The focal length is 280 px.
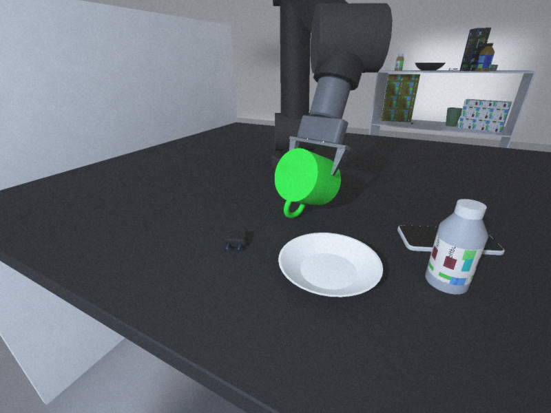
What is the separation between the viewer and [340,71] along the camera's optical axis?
17.74 inches

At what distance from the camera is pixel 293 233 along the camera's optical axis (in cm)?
50.8

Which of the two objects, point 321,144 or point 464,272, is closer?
point 464,272

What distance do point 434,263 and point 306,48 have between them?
591mm

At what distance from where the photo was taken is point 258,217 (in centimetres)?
55.9

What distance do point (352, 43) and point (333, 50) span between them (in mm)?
31

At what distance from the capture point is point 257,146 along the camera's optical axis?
3.388 feet

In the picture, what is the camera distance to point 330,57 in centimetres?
45.4

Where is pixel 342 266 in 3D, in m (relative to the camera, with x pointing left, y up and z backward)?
(-0.098, -0.087, -0.418)

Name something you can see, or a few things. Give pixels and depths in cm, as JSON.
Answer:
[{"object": "mug", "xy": [305, 179], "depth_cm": 46.7}, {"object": "bottle", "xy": [458, 248], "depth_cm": 34.3}, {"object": "plate", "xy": [330, 264], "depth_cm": 42.1}]

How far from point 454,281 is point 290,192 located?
0.869 feet

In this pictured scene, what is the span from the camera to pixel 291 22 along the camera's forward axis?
2.250 ft

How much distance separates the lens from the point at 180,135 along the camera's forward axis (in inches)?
45.80

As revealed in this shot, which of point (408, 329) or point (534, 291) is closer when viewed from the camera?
point (408, 329)

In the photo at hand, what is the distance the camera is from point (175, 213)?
0.578 metres

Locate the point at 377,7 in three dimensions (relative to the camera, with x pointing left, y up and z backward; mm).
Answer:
(-157, 304, -436)

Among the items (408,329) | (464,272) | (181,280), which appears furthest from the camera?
(181,280)

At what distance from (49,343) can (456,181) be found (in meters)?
1.259
